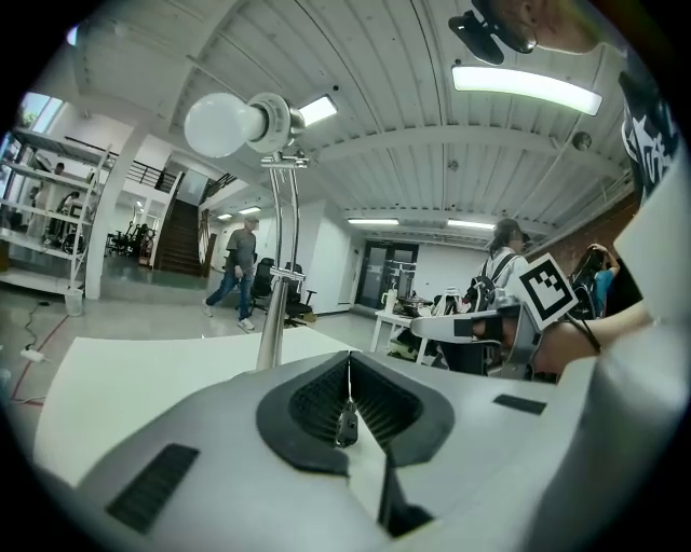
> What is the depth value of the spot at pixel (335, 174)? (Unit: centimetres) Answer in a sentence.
From the lens, the spot at pixel (335, 174) is about 266.2 centimetres away.
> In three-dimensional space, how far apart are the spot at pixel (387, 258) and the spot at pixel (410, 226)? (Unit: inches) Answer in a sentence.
The direct distance between the spot at pixel (387, 258) and the spot at pixel (410, 226) works out to 46.8 inches.
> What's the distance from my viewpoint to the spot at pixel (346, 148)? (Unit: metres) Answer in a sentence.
From the lens, the spot at pixel (346, 148) is about 1.866 metres away.
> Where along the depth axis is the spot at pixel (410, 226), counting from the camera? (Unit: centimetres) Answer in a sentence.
From the lens, the spot at pixel (410, 226) is about 393.6 centimetres away.
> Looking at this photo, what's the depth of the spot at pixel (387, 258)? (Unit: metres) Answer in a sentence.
Measured from the camera, the spot at pixel (387, 258) is 4.759 metres away.
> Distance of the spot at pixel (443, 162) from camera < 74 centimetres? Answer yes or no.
No.
